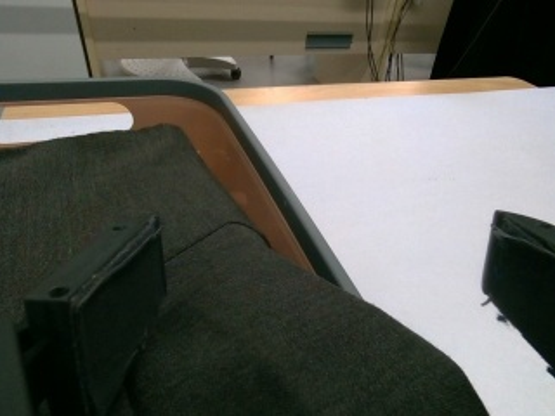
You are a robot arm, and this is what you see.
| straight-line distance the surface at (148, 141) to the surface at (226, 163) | 4.5 centimetres |
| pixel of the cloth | (262, 338) |
